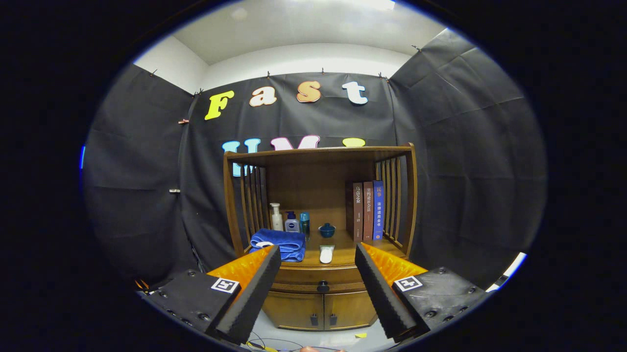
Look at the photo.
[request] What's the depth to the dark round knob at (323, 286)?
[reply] 379 millimetres
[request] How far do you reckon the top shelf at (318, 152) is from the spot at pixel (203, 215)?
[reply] 1147 millimetres
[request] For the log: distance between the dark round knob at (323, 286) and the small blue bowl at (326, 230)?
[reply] 290 millimetres
